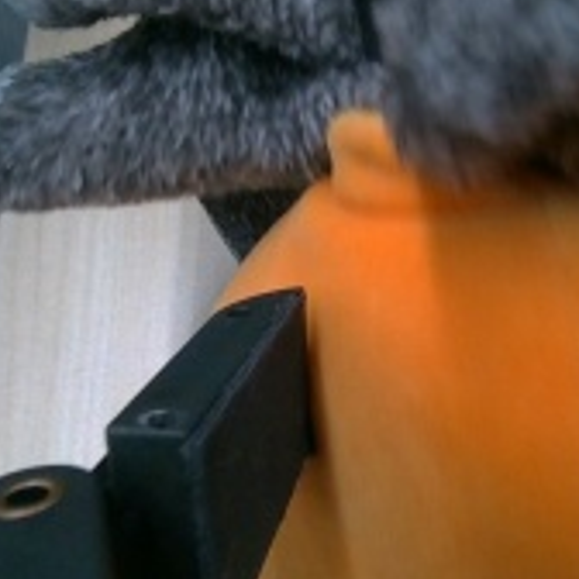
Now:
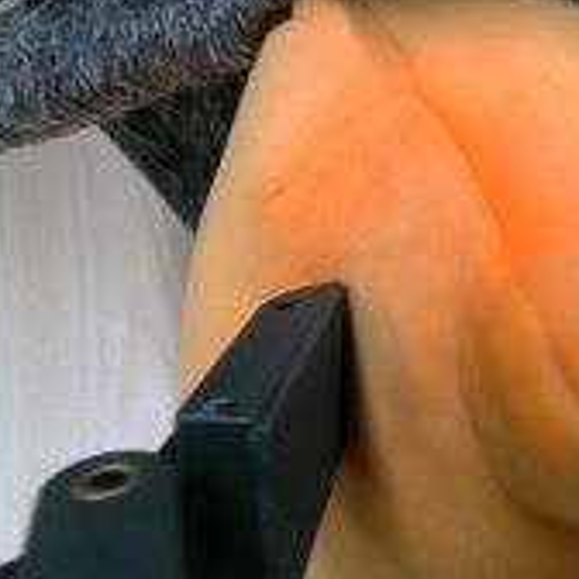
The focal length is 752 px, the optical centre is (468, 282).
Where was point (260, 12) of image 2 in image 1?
moved
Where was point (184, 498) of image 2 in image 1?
on the gripper
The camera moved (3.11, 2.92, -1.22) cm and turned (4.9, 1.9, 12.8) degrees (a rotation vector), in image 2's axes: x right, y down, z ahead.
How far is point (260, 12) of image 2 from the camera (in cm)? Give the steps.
Match in image 1: it moved, so can't triangulate
Estimated depth ≈ 12.7 cm
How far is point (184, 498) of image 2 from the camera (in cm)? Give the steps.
Match in image 1: it moves with the camera, so can't triangulate
Estimated depth ≈ 6.5 cm
